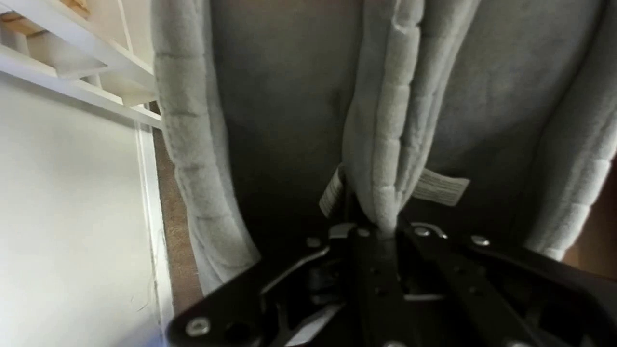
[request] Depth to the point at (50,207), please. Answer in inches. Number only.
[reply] 29
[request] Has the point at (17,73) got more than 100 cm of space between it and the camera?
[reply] No
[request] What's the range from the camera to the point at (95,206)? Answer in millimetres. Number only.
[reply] 885
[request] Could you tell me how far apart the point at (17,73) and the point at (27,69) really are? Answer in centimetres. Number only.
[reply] 2
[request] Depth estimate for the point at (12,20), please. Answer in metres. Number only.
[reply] 0.62
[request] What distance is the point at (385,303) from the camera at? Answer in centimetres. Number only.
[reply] 9
